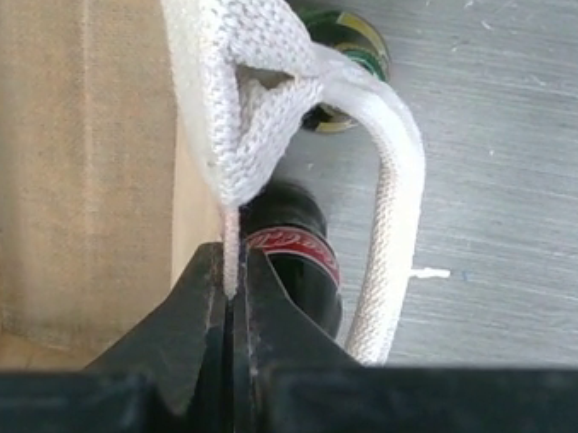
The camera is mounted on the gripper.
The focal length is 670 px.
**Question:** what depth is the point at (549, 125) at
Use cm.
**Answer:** 44.2cm

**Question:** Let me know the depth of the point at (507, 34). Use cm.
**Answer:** 42.7cm

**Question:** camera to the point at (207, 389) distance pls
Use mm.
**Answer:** 71mm

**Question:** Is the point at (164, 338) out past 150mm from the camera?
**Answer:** No

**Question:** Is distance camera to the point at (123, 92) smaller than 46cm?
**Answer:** Yes

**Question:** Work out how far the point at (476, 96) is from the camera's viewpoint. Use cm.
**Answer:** 43.6cm

